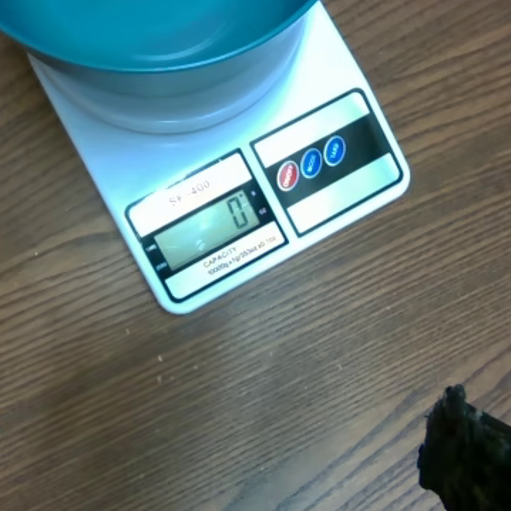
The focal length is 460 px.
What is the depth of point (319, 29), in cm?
24.4
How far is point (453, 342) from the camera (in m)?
0.257
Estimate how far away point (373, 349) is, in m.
0.254
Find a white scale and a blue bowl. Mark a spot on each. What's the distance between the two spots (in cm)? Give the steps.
White scale: pixel (228, 192), depth ≈ 23.7 cm
Blue bowl: pixel (114, 34), depth ≈ 21.4 cm
Gap in the image plane ≈ 8.9 cm
Depth gap = 23.7 - 21.4 = 2.3 cm
Distance = √(gap in the image plane² + depth gap²) = √(8.9² + 2.3²) = 9.2 cm
